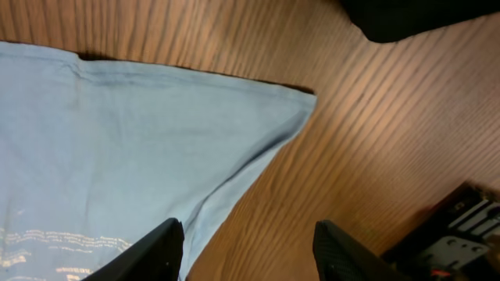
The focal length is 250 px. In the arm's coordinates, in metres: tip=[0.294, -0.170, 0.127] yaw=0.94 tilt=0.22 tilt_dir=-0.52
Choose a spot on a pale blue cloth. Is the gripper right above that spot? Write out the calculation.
Pale blue cloth: at (141, 143)
Going straight down, the gripper lands at: (244, 83)
Gap right in the picture ~ -0.097 m
Gap up in the picture ~ -0.059 m
Picture right, in the arm's axes = (cos(yaw), sin(yaw)) = (cos(0.94), sin(0.94)) = (0.590, 0.808)
Picture up, in the arm's axes = (-sin(yaw), cos(yaw)) = (-0.808, 0.590)
Move = gap right * picture right + gap up * picture up = -0.097 * (0.590, 0.808) + (-0.059) * (-0.808, 0.590) = (-0.010, -0.113) m
Goal = tip + move = (0.294, -0.170) + (-0.010, -0.113) = (0.284, -0.283) m
Length of the move = sqrt((-0.010)**2 + (-0.113)**2) = 0.113 m
Lined up (within 0.02 m)? 0.113 >= 0.02, so no
